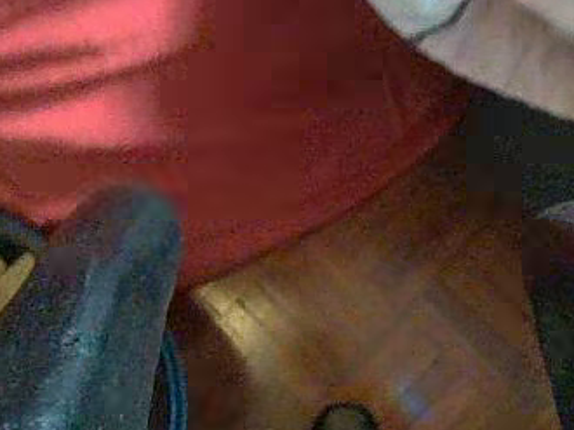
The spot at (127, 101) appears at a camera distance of 31.7 cm.
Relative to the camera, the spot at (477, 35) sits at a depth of 32.0 cm.
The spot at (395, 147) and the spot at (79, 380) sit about 49.3 cm from each other.
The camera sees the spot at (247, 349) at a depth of 67.6 cm.
